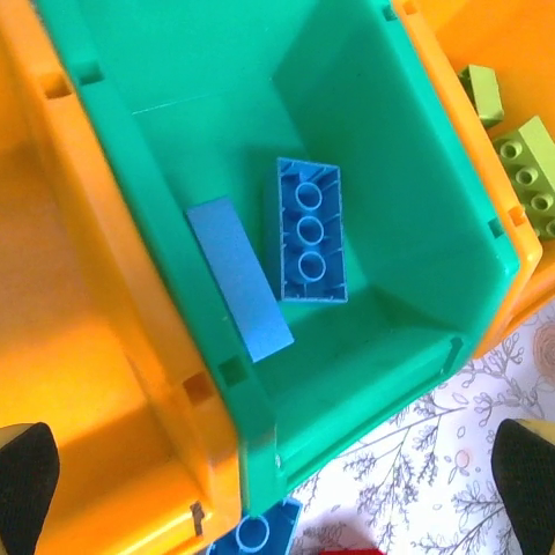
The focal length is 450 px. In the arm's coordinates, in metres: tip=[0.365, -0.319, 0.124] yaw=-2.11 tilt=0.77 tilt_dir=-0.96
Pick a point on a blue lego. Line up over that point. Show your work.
Blue lego: pixel (236, 271)
Spot straight below the gripper: (234, 431)
Offset right in the picture ≈ 0.013 m
Offset up in the picture ≈ 0.054 m
Picture right, in the arm's axes = (cos(yaw), sin(yaw)) = (cos(-2.11), sin(-2.11)) = (-0.513, -0.858)
Picture up, in the arm's axes = (-sin(yaw), cos(yaw)) = (0.858, -0.513)
Move = offset right × picture right + offset up × picture up = 0.013 × (-0.513, -0.858) + 0.054 × (0.858, -0.513) = (0.040, -0.039) m
Goal = tip + move = (0.365, -0.319) + (0.040, -0.039) = (0.405, -0.358) m
Length of the move = √(0.040² + (-0.039)²) = 0.056 m
Lined up before the move (within 0.02 m)? 0.056 ≥ 0.02, so no
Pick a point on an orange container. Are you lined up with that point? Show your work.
Orange container: pixel (34, 315)
Spot straight below the gripper: (234, 431)
Offset right in the picture ≈ -0.059 m
Offset up in the picture ≈ 0.040 m
Picture right, in the arm's axes = (cos(yaw), sin(yaw)) = (cos(-2.11), sin(-2.11)) = (-0.513, -0.858)
Picture up, in the arm's axes = (-sin(yaw), cos(yaw)) = (0.858, -0.513)
Move = offset right × picture right + offset up × picture up = -0.059 × (-0.513, -0.858) + 0.040 × (0.858, -0.513) = (0.065, 0.030) m
Goal = tip + move = (0.365, -0.319) + (0.065, 0.030) = (0.430, -0.289) m
Length of the move = √(0.065² + 0.030²) = 0.072 m
Lined up (within 0.02 m)? 0.072 ≥ 0.02, so no
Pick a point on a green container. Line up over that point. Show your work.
Green container: pixel (200, 91)
Spot straight below the gripper: (234, 431)
Offset right in the picture ≈ 0.003 m
Offset up in the picture ≈ 0.147 m
Picture right, in the arm's axes = (cos(yaw), sin(yaw)) = (cos(-2.11), sin(-2.11)) = (-0.513, -0.858)
Picture up, in the arm's axes = (-sin(yaw), cos(yaw)) = (0.858, -0.513)
Move = offset right × picture right + offset up × picture up = 0.003 × (-0.513, -0.858) + 0.147 × (0.858, -0.513) = (0.125, -0.078) m
Goal = tip + move = (0.365, -0.319) + (0.125, -0.078) = (0.490, -0.397) m
Length of the move = √(0.125² + (-0.078)²) = 0.147 m
Lined up before the move (within 0.02 m)? 0.147 ≥ 0.02, so no
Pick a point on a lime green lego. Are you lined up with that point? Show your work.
Lime green lego: pixel (553, 199)
Spot straight below the gripper: (234, 431)
Offset right in the picture ≈ 0.181 m
Offset up in the picture ≈ 0.103 m
Picture right, in the arm's axes = (cos(yaw), sin(yaw)) = (cos(-2.11), sin(-2.11)) = (-0.513, -0.858)
Picture up, in the arm's axes = (-sin(yaw), cos(yaw)) = (0.858, -0.513)
Move = offset right × picture right + offset up × picture up = 0.181 × (-0.513, -0.858) + 0.103 × (0.858, -0.513) = (-0.004, -0.208) m
Goal = tip + move = (0.365, -0.319) + (-0.004, -0.208) = (0.361, -0.527) m
Length of the move = √((-0.004)² + (-0.208)²) = 0.208 m
Lined up (within 0.02 m)? 0.208 ≥ 0.02, so no
